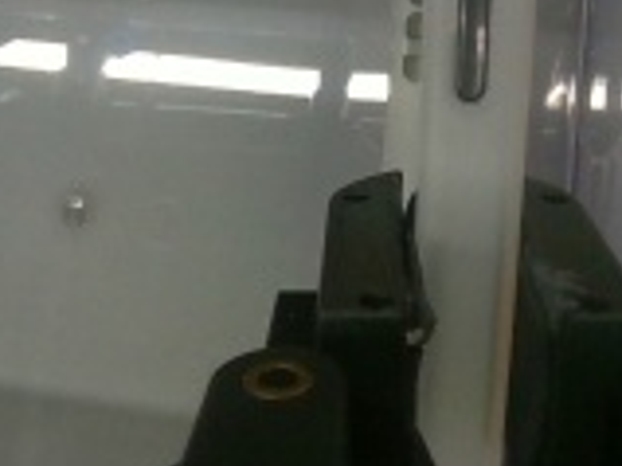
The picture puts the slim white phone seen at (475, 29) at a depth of 7.3 centimeters.
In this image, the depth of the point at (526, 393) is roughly 8.1 centimeters.
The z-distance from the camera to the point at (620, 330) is 7.5 centimeters.
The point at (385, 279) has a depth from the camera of 8.3 centimeters.
